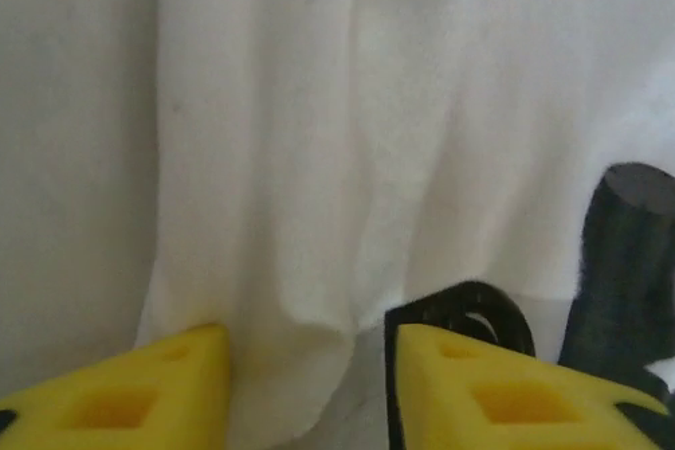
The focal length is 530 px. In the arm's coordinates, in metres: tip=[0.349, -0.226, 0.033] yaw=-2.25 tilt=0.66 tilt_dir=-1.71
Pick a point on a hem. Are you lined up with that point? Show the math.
Hem: at (290, 368)
Going straight down, the gripper lands at: (304, 347)
Offset right in the picture ≈ -0.001 m
Offset up in the picture ≈ -0.005 m
Picture right, in the arm's axes = (cos(yaw), sin(yaw)) = (cos(-2.25), sin(-2.25)) = (-0.628, -0.778)
Picture up, in the arm's axes = (-sin(yaw), cos(yaw)) = (0.778, -0.628)
Move = offset right × picture right + offset up × picture up = -0.001 × (-0.628, -0.778) + (-0.005) × (0.778, -0.628) = (-0.003, 0.004) m
New position = tip + move = (0.349, -0.226) + (-0.003, 0.004) = (0.346, -0.222) m
Length of the move = √((-0.003)² + 0.004²) = 0.005 m
Lined up (within 0.02 m)? 0.005 < 0.02, so yes
